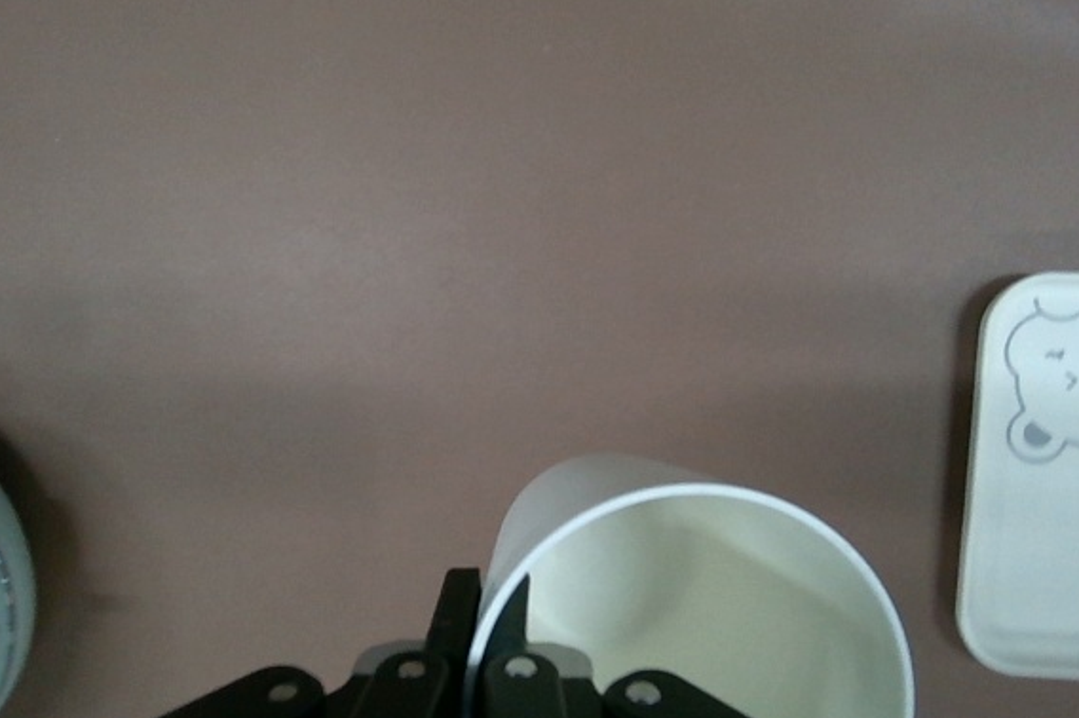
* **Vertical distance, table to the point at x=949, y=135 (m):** 0.000
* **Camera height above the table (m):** 0.422
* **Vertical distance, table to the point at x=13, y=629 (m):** 0.051
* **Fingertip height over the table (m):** 0.266
